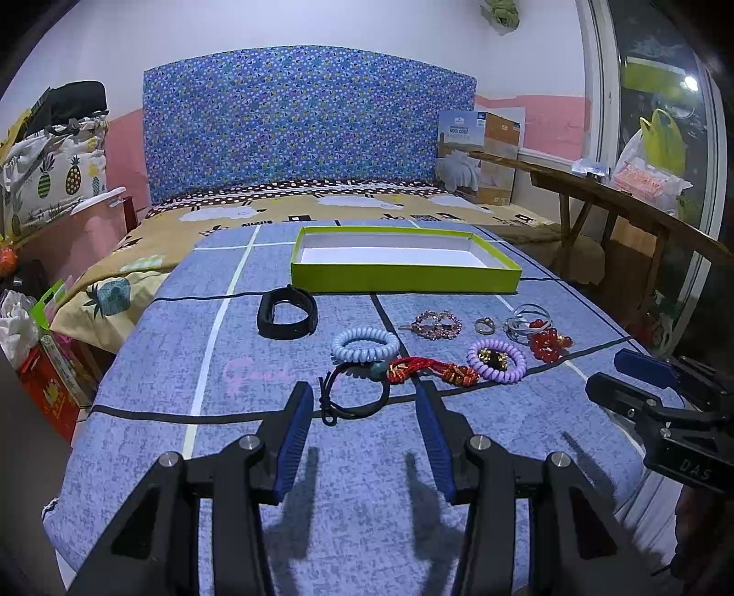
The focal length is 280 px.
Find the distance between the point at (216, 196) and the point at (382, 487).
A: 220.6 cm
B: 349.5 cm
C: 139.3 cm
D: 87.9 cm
C

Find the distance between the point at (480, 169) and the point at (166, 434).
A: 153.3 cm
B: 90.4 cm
A

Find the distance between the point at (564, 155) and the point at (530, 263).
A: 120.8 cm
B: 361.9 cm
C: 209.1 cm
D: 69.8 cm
A

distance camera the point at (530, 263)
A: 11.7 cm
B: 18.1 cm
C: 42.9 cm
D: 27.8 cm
C

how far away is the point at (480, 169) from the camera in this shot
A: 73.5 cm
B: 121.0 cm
B

